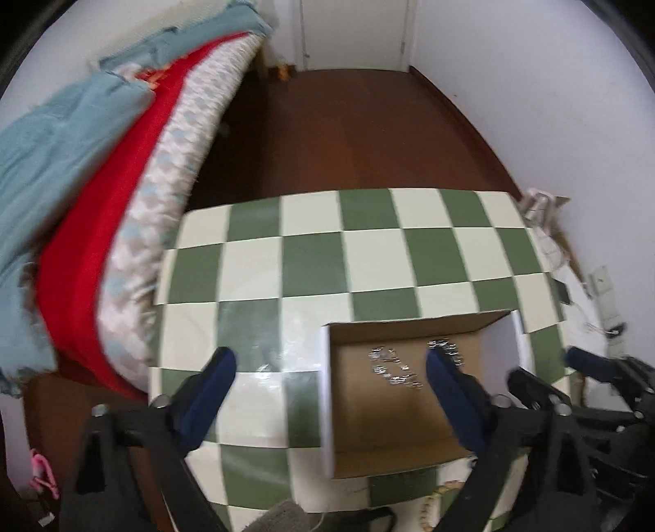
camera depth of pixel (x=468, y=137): 44.6 in
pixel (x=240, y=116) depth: 48.1 in
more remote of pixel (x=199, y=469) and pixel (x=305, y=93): pixel (x=305, y=93)
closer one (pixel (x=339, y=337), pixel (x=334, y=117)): pixel (x=339, y=337)
